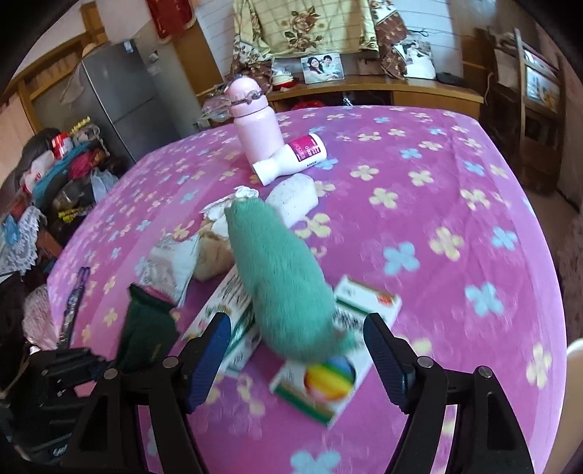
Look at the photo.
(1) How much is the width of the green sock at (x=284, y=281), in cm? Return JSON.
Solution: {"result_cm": 4.6}
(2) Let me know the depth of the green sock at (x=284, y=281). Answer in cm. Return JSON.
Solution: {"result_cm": 12.3}
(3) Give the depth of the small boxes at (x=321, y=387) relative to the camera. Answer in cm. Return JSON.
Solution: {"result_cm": 12.5}
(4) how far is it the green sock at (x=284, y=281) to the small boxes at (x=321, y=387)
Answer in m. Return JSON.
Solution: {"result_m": 0.072}
